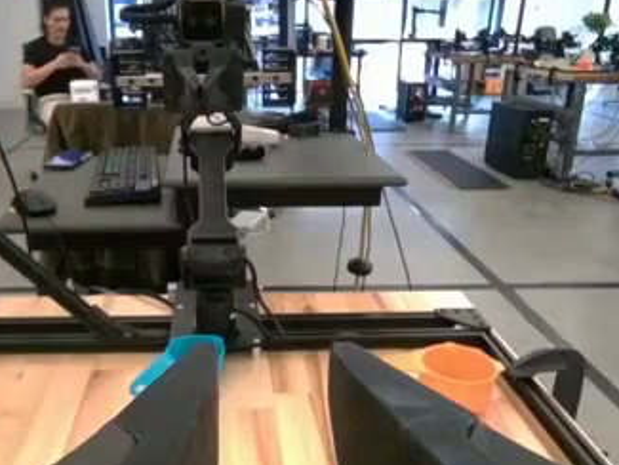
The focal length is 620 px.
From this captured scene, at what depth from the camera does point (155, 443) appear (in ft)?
0.216

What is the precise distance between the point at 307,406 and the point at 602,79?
181.05 inches

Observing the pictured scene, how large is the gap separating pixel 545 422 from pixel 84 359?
563 millimetres

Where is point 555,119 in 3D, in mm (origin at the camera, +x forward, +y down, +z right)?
(5124, -868, 1865)

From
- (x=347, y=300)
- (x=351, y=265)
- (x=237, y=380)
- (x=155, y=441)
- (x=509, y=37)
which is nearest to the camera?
(x=155, y=441)

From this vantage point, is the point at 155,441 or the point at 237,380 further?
the point at 237,380

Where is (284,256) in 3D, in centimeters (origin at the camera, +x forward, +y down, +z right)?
(346.4, 13.5, -15.1)

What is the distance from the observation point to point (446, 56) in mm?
5532

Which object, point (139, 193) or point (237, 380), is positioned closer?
point (237, 380)

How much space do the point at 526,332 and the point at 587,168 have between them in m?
2.842

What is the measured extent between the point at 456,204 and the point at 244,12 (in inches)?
159.47

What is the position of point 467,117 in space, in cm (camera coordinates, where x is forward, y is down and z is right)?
(611.3, -107.2, 144.4)

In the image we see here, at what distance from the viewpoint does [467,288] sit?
126.11 inches

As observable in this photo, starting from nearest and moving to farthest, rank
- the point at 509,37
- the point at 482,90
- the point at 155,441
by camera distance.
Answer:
the point at 155,441, the point at 509,37, the point at 482,90

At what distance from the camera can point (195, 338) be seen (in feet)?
2.616

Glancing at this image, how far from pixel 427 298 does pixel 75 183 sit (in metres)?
0.831

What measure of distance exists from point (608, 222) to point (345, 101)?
324.4 centimetres

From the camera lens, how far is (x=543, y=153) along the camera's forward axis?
5.212 meters

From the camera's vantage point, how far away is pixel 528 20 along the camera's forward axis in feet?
18.318

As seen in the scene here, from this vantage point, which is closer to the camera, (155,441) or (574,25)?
(155,441)

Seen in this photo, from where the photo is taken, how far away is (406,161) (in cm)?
560.5

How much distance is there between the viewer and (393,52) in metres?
5.875

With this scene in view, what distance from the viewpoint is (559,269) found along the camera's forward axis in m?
3.465
